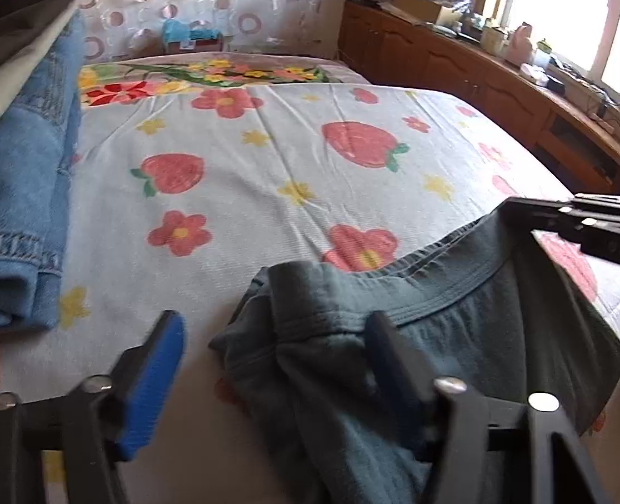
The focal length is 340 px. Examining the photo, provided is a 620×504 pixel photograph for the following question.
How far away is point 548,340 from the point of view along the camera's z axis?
0.522ft

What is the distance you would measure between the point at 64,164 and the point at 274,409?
0.181 meters

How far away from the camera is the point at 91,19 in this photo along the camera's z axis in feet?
3.992

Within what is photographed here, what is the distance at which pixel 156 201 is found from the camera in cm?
19.5

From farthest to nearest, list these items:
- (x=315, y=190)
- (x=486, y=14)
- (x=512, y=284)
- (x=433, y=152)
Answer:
(x=486, y=14), (x=433, y=152), (x=315, y=190), (x=512, y=284)

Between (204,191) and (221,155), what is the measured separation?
1.68 inches

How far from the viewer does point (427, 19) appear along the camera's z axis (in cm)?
140.9

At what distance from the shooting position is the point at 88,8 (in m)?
1.158

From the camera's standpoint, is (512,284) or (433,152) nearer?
(512,284)

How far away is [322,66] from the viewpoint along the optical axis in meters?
1.304

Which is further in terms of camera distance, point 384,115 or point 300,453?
point 384,115

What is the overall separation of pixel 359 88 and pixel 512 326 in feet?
1.058

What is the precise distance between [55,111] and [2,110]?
3.9cm

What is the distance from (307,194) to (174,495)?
189mm

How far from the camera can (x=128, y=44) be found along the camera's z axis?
142.5 centimetres

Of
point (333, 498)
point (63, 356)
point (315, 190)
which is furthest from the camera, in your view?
point (315, 190)

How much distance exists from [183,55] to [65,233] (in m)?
1.281

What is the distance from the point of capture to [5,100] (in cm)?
9.5

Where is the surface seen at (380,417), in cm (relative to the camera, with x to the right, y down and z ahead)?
(2.7, 6.0, 11.5)

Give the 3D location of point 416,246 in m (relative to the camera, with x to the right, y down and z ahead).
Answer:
(0.068, -0.003, 0.214)

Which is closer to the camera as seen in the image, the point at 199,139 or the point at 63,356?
the point at 63,356

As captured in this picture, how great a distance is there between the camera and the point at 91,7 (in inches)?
45.81

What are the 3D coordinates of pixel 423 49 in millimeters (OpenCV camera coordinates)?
(597, -992, 1441)
